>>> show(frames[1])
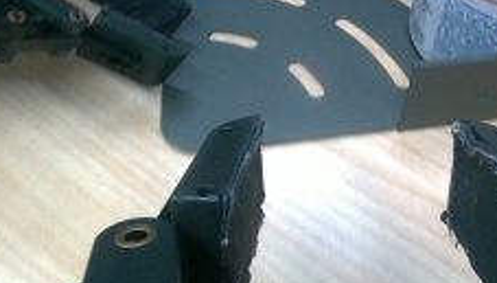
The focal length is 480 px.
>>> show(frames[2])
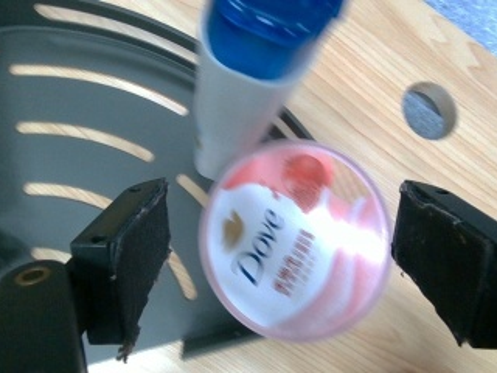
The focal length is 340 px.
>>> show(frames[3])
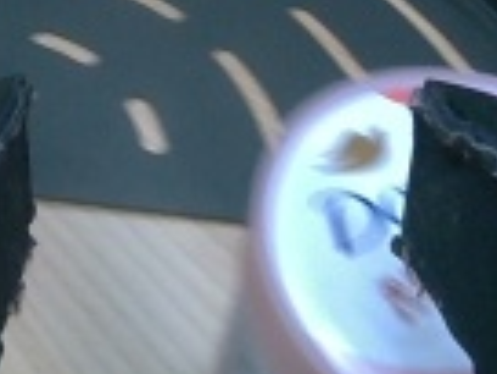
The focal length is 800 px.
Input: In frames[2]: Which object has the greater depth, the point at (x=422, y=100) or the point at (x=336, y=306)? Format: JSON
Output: {"answer": "point at (x=422, y=100)"}
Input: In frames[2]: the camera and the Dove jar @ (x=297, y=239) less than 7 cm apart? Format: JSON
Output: {"answer": false}
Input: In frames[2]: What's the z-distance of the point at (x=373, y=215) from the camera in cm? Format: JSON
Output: {"answer_cm": 17.0}
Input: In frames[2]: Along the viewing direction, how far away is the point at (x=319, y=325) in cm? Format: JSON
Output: {"answer_cm": 15.6}
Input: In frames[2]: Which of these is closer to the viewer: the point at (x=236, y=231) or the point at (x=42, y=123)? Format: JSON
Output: {"answer": "point at (x=236, y=231)"}
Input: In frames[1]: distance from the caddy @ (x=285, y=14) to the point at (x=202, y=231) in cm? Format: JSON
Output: {"answer_cm": 19.3}
